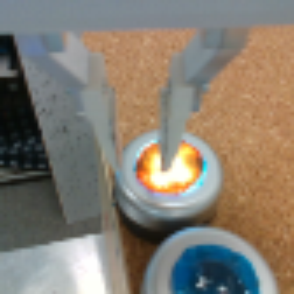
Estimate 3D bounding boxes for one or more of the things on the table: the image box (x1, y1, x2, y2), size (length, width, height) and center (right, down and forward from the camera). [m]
round silver tin: [116, 130, 224, 231]; [0.062, 0.061, 0.039]; [0.013, 0.027, 0.235] m

